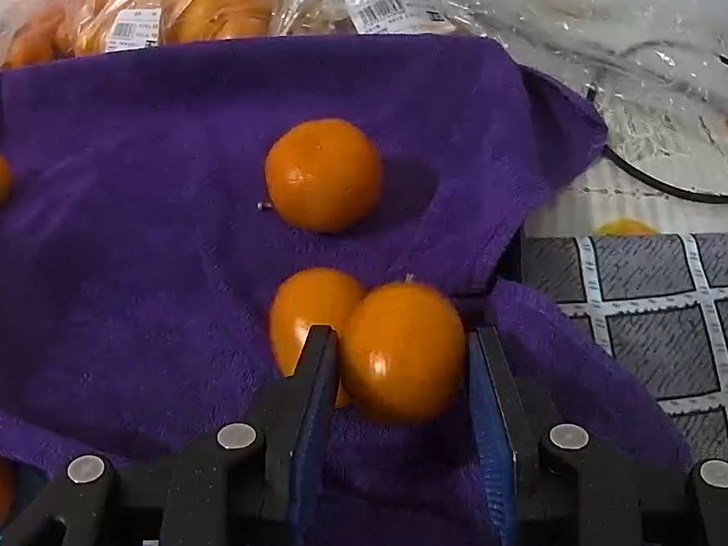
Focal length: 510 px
**which way does the purple towel at 100,315 need to move to get to the small orange fruit at 322,171? left or right?
(1) right
(2) left**
1

**Based on the image, is the small orange fruit at 322,171 less than 80 mm across?
(1) Yes
(2) No**
1

**Using the small orange fruit at 322,171 as the origin, is the purple towel at 100,315 up or down along the image's vertical axis?
(1) down
(2) up**
1

